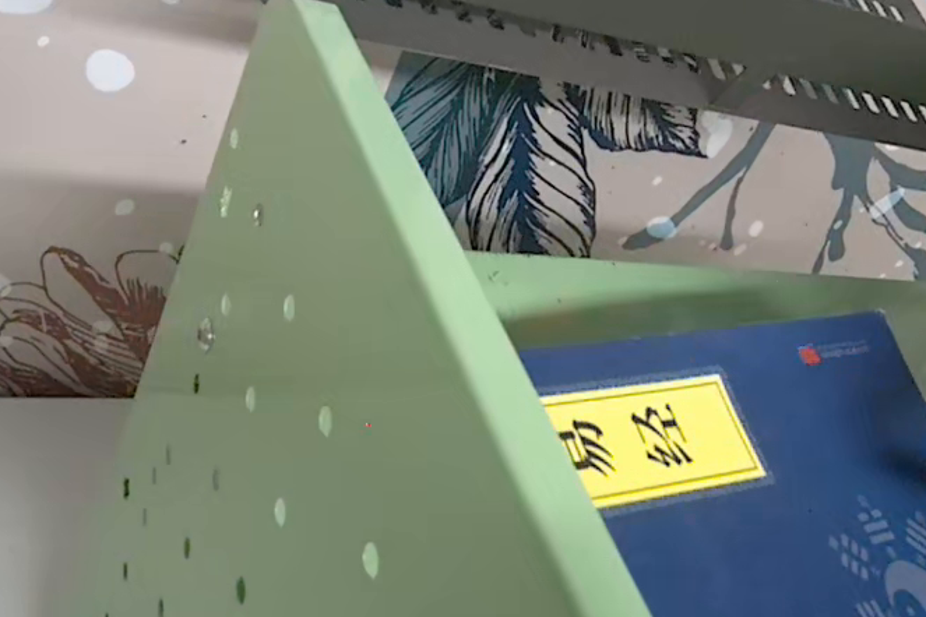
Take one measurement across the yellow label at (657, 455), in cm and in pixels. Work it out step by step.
Physical size ≈ 3.0 cm
Opposite edges: (644, 384), (665, 495)
Apparent size = √((665 - 644)² + (495 - 384)²) = 113 px
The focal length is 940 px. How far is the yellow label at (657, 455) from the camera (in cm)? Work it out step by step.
Depth = focal length · physical size / apparent size = 940 · 3.0 / 113 = 25.0 cm
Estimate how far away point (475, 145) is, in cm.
58.1
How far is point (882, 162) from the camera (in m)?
0.711
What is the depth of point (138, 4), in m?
0.456
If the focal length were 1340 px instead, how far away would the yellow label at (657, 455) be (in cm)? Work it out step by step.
Depth = focal length · physical size / apparent size = 1340 · 3.0 / 113 = 35.6 cm
